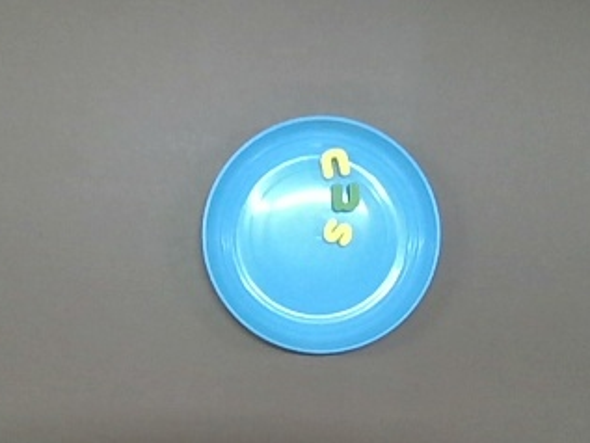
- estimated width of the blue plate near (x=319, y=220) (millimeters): 196
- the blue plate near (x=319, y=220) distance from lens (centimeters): 61.9
